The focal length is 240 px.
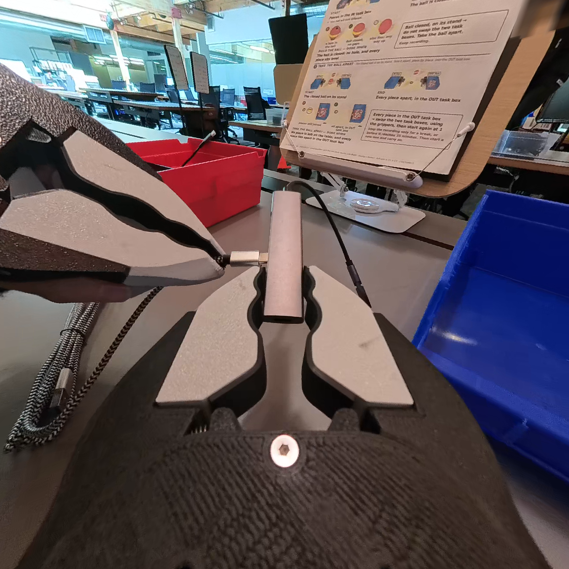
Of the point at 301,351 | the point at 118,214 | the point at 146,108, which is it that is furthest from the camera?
the point at 146,108

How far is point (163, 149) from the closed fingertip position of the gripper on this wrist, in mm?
504

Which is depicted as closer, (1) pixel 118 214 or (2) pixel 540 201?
(1) pixel 118 214

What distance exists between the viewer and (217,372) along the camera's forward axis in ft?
0.23

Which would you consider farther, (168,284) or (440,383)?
(168,284)

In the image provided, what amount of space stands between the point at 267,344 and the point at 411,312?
0.546 ft

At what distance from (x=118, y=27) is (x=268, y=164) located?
537.9 cm

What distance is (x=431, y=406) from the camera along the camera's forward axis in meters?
0.06

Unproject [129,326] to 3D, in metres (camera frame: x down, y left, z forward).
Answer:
(0.037, 0.136, 0.210)

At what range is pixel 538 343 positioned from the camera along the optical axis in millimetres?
238

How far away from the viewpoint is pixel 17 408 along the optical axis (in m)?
0.16

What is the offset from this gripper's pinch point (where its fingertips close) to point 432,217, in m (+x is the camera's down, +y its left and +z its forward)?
(-0.136, -0.318, 0.369)

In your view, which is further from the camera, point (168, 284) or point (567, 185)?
point (567, 185)

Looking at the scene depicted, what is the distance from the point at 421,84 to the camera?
13.50 inches

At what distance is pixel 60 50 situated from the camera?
183.10 inches

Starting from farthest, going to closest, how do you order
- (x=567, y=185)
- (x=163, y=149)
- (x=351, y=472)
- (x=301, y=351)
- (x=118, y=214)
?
(x=567, y=185), (x=163, y=149), (x=301, y=351), (x=118, y=214), (x=351, y=472)

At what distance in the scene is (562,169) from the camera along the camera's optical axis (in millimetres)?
1060

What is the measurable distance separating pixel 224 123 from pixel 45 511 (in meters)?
5.92

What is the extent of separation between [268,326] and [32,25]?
7.77m

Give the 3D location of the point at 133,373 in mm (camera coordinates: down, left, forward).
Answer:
(26, 44, 70)

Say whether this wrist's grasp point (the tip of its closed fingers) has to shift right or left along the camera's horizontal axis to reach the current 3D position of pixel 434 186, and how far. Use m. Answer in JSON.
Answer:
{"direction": "right", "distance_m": 0.214}

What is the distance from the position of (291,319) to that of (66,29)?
7823mm

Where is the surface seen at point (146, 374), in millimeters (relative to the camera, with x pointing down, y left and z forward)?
(26, 40, 70)

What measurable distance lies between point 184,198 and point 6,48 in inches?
291.08

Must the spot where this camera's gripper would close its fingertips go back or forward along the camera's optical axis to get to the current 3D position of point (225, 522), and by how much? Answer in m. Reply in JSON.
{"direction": "back", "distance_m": 0.104}

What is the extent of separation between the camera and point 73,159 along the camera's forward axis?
0.345ft

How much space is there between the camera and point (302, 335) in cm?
23.2
